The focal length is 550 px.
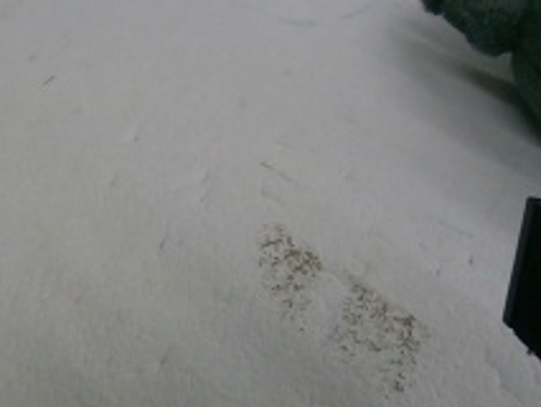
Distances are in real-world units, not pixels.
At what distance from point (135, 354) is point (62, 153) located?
2.80 inches

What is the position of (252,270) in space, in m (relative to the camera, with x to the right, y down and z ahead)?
(-0.005, 0.019, 0.154)

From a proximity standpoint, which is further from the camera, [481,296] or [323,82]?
[323,82]

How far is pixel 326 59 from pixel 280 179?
0.190 feet

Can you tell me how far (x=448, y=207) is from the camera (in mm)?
173

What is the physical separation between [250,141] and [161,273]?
0.055 metres

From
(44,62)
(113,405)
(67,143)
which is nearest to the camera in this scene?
(113,405)

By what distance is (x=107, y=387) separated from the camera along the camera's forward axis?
0.429ft

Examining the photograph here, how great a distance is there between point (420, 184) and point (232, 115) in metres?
0.063

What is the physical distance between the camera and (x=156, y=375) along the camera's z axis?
0.440ft

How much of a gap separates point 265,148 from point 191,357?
72mm

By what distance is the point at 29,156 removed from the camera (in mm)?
167

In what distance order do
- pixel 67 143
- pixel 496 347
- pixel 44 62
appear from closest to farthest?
pixel 496 347
pixel 67 143
pixel 44 62

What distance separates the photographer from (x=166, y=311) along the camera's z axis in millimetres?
144

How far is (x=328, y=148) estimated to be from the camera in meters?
0.181

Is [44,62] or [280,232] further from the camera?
[44,62]

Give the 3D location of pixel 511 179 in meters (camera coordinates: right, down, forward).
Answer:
(0.072, -0.007, 0.181)

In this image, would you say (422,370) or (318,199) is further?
(318,199)

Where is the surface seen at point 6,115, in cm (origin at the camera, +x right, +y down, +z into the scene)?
(-8.9, -3.0, 17.6)

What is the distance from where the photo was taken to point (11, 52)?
0.634ft

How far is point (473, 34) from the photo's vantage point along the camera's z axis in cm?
18.7

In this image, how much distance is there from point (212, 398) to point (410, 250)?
6.9 cm

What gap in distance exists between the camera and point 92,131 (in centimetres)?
17.6
